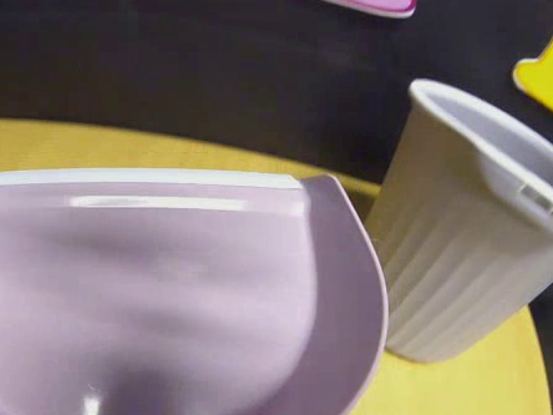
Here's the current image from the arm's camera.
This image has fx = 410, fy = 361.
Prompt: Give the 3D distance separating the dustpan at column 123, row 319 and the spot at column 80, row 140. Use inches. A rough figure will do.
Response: 17 in.

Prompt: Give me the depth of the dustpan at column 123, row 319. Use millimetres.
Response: 146 mm.

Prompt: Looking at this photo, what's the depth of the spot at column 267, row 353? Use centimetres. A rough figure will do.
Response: 16 cm.

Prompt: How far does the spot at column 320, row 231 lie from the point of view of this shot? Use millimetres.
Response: 193 mm.

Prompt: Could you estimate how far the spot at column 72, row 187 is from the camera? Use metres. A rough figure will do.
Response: 0.16 m.

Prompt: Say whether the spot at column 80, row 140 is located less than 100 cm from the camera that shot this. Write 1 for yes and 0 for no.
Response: 1

